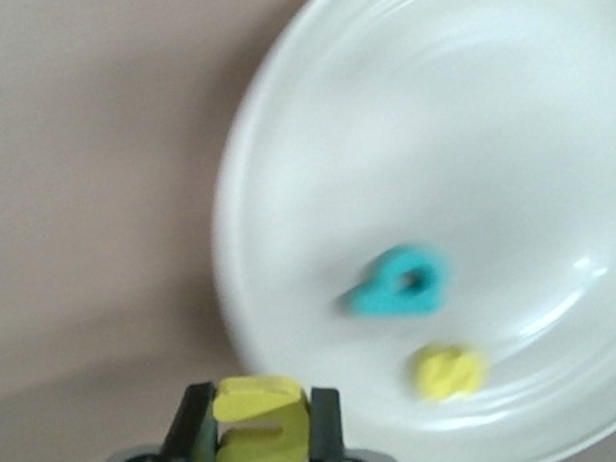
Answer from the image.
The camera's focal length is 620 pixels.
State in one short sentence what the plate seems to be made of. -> The plate seems to be made of glossy ceramic.
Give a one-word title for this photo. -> Plate
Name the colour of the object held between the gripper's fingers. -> Yellow
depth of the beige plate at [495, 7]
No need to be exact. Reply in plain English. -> The beige plate at [495, 7] lies at roughly 0.20 m from the camera.
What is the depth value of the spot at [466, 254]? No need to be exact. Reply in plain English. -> The spot at [466, 254] is at a depth of 0.23 m.
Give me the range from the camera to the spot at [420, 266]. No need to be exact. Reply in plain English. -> The camera sees the spot at [420, 266] at a depth of 0.22 m.
